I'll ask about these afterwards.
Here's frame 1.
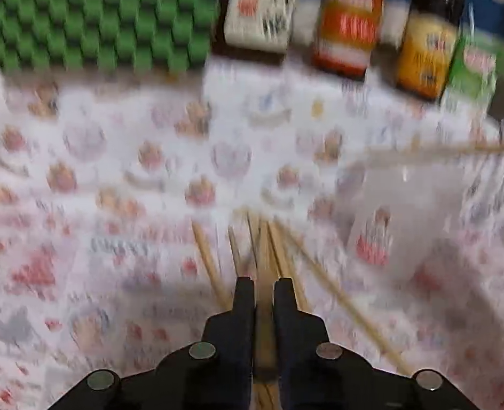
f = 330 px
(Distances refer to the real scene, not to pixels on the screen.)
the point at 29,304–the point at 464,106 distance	495 millimetres.
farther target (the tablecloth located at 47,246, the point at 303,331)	The tablecloth located at 47,246.
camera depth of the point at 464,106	342 millimetres.
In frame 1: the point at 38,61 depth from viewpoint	185 millimetres.
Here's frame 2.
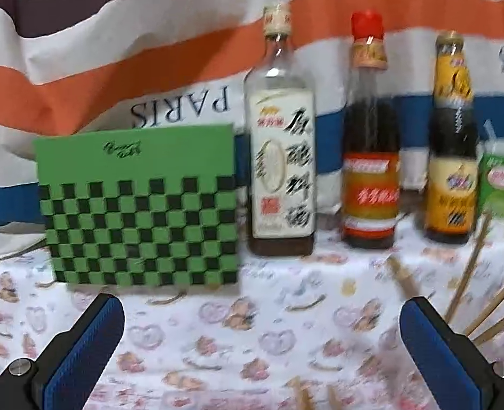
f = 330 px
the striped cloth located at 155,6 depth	275 millimetres.
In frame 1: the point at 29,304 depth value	186 millimetres.
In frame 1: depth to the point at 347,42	282 millimetres.
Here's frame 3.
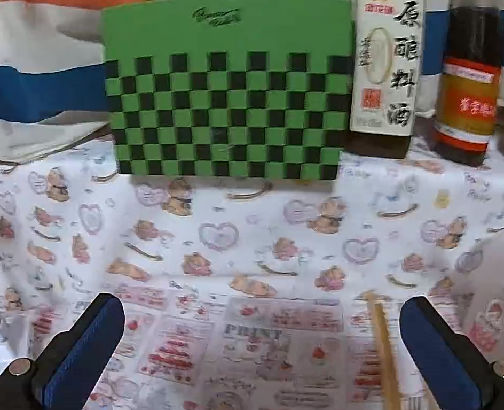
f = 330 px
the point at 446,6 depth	228 millimetres.
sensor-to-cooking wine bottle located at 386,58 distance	235 millimetres.
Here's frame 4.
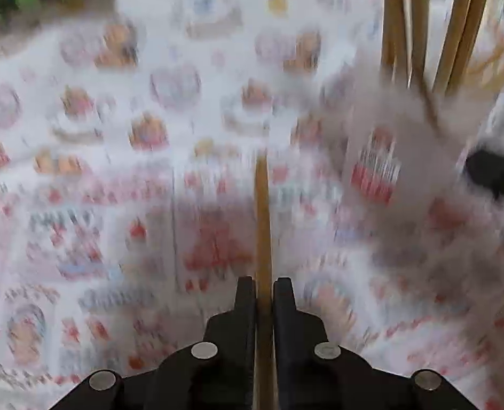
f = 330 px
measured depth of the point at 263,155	266 millimetres.
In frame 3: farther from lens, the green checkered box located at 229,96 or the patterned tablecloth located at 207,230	The patterned tablecloth.
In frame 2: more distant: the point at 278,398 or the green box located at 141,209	The point at 278,398.
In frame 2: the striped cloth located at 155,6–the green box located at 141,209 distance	204 millimetres.
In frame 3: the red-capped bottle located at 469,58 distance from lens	230 millimetres.
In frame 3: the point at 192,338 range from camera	278 millimetres.
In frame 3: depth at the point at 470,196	256 millimetres.
